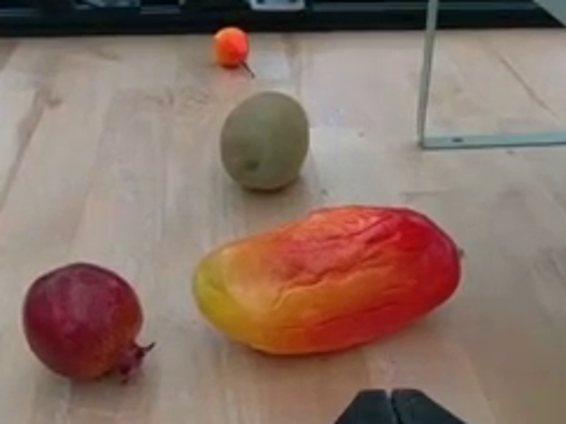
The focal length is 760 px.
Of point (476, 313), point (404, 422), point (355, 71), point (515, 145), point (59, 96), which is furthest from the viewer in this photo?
point (355, 71)

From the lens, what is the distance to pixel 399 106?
0.59 meters

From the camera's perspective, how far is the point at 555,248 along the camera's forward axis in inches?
16.19

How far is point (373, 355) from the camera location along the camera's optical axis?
1.102 ft

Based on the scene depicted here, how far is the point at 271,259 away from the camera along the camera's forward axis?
323 millimetres

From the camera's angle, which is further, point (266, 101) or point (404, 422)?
point (266, 101)

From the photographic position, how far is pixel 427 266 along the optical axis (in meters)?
0.33

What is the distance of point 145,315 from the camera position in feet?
1.19

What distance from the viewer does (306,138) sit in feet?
1.52

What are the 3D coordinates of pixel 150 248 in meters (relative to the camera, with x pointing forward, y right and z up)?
(0.414, -0.072, -0.021)

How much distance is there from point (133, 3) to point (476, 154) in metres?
0.38

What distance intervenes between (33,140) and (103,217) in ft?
0.41

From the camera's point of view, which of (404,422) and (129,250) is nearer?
(404,422)

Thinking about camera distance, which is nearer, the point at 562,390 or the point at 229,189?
the point at 562,390

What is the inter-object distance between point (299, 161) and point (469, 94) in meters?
0.21

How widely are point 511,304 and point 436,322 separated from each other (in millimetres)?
43

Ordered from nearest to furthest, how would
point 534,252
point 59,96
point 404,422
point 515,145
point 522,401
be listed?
point 404,422 → point 522,401 → point 534,252 → point 515,145 → point 59,96

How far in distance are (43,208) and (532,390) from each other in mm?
295

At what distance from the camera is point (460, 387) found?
1.042ft

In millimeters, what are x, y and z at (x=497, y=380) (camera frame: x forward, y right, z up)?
(322, 95, -75)

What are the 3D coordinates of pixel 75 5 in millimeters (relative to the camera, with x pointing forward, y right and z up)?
(711, -187, 185)

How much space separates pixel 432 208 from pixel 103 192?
0.20 metres

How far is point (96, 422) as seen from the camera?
11.92 inches
